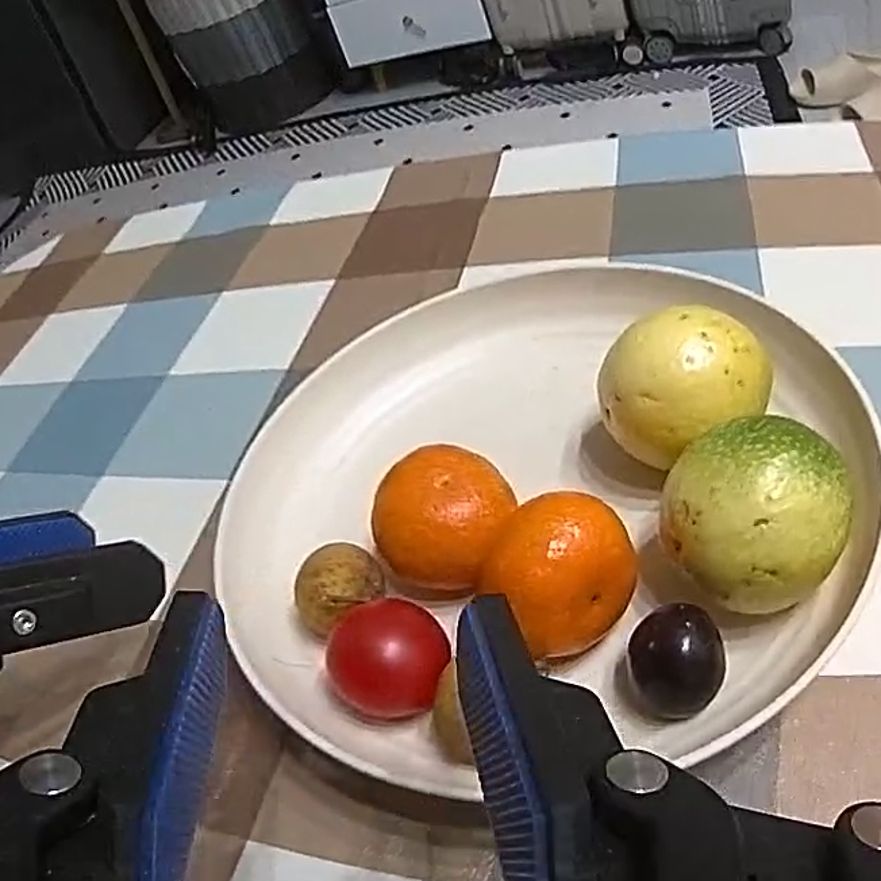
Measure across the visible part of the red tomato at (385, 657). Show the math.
Real size ≈ 3.1 cm
Edge pixels: (362, 715), (409, 600)
Size in the image = √((409 − 362)² + (715 − 600)²) = 124 px
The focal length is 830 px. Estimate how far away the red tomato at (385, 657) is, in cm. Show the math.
Depth = focal length × real size / size in the image = 830 × 3.1 / 124 = 20.8 cm
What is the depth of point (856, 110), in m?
1.074
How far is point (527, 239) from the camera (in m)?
0.361
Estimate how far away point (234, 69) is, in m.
1.813
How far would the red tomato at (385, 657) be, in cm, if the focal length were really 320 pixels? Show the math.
Depth = focal length × real size / size in the image = 320 × 3.1 / 124 = 8.0 cm
